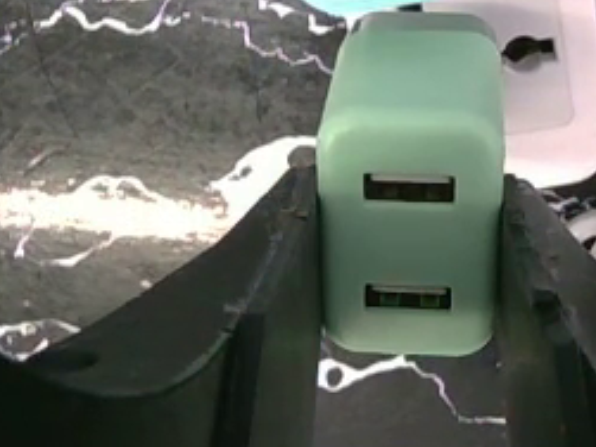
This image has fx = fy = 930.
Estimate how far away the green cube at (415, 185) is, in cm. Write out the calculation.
Physical span ≈ 2.5 cm
Opposite edges: (319, 185), (502, 185)
Span in the image = 502 - 319 = 183 px
Depth = focal length · physical span / span in the image = 930 · 2.5 / 183 = 12.7 cm
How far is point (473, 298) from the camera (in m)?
0.132
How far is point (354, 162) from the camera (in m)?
0.127
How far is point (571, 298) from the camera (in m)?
0.096
